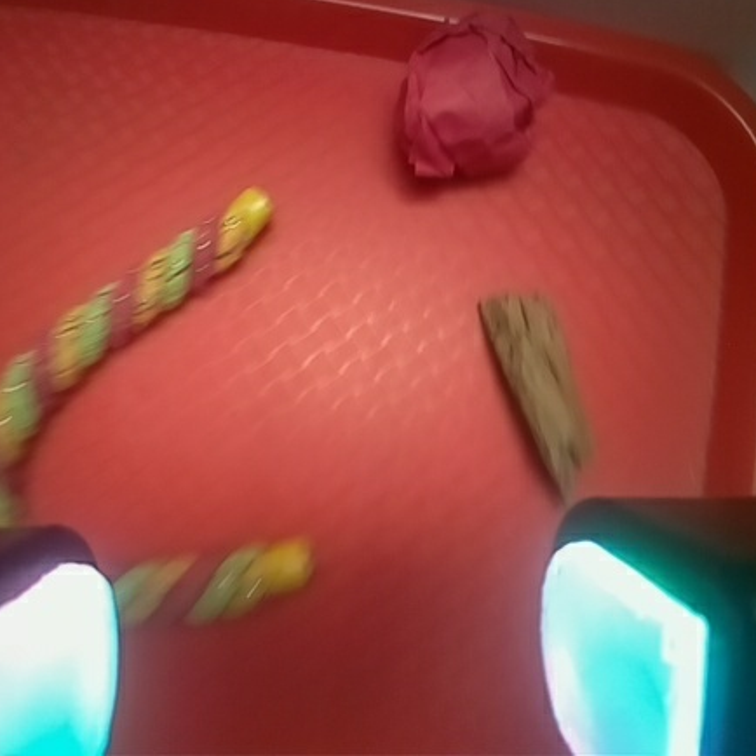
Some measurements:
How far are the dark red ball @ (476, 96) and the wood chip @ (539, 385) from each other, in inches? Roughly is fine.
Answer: It's about 4 in.
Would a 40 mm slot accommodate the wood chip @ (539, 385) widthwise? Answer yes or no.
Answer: yes
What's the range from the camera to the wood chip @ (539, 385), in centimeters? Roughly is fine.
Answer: Somewhere near 18 cm.
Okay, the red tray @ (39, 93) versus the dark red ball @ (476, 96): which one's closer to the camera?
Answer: That's the dark red ball.
